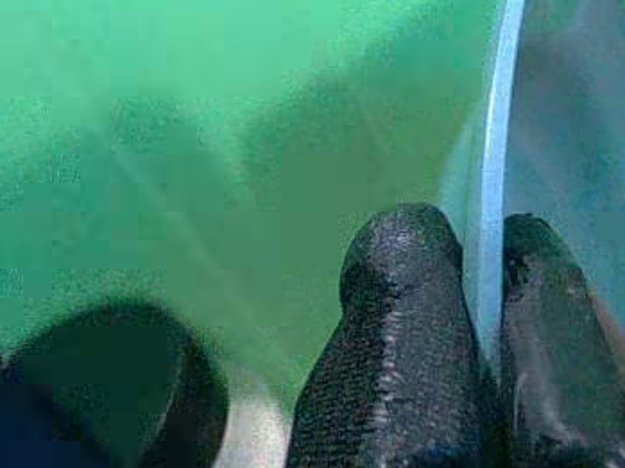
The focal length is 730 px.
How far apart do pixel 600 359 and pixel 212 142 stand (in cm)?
21.9

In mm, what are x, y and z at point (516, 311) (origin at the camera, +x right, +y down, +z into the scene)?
(21, 8, 72)

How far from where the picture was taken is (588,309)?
7.0 cm

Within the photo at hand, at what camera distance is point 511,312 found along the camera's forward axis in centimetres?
7.3

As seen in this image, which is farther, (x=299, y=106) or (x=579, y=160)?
(x=299, y=106)

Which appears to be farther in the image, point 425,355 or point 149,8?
point 149,8

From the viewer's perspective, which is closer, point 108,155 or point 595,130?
point 595,130

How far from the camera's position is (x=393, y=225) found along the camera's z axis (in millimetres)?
83

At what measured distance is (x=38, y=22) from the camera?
0.234 metres

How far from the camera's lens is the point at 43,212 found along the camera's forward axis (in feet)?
0.867

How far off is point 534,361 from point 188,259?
0.235 metres

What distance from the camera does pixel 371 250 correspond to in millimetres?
80

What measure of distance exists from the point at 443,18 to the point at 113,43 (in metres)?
0.120

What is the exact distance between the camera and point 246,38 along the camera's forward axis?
0.838 ft

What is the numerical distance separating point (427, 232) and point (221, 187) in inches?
8.07

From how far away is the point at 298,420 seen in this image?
0.068 metres

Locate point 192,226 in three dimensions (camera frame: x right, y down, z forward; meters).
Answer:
(-0.044, -0.003, 0.284)

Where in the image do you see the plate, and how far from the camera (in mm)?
(584,147), 213 mm
